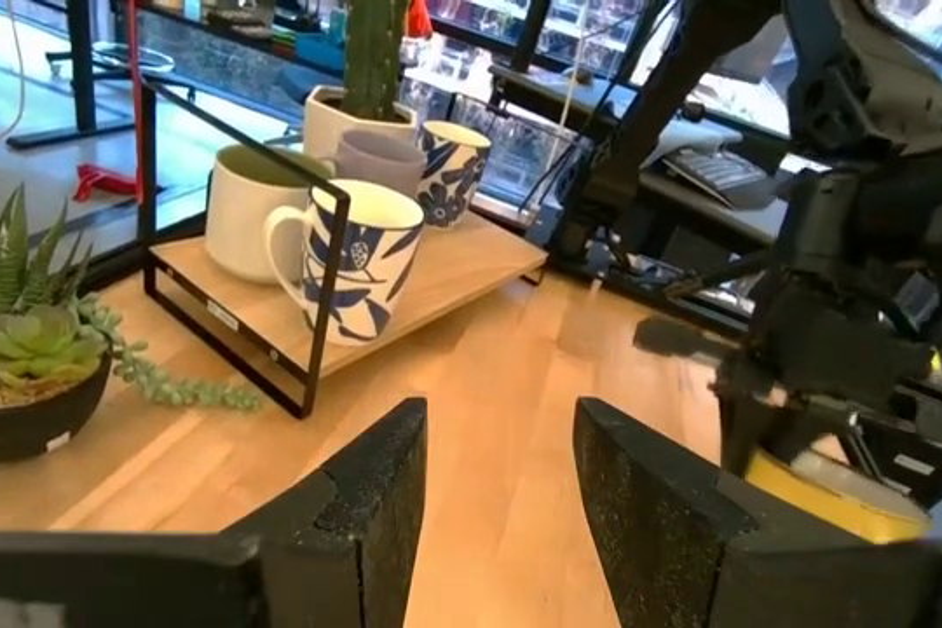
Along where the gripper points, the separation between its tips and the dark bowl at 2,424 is 6.2 in.
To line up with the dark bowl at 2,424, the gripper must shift left.
